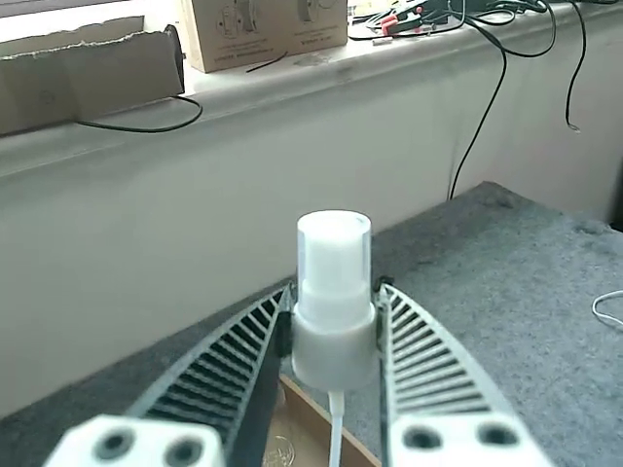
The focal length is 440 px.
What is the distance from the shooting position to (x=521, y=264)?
1.868 feet

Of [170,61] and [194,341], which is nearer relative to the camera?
[170,61]

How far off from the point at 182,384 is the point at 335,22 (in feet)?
1.701

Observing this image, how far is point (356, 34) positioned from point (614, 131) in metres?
0.703

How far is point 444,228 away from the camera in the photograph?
2.169ft

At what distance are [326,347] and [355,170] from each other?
1.585 feet

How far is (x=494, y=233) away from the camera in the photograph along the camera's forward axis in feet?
2.089

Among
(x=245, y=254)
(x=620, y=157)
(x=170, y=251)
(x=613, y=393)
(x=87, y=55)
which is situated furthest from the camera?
(x=620, y=157)

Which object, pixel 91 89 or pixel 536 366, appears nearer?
pixel 91 89

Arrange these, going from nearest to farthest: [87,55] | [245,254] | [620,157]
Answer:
1. [87,55]
2. [245,254]
3. [620,157]

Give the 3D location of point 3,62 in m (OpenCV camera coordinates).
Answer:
(-0.214, -0.118, 0.304)

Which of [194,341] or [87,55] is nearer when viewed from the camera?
[87,55]

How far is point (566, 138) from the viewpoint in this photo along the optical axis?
85.1cm

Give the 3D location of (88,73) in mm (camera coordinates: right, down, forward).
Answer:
(-166, -119, 329)

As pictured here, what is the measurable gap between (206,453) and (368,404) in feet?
1.214

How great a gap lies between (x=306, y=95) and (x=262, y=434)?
0.444m

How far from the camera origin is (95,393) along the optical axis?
457 mm

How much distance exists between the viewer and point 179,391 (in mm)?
91

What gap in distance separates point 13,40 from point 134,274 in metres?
0.242

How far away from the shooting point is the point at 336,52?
515mm

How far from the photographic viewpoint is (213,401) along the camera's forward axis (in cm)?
9.0

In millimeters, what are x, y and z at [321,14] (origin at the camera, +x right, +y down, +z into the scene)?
(12, -253, 510)

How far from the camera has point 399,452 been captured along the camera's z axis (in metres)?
0.072
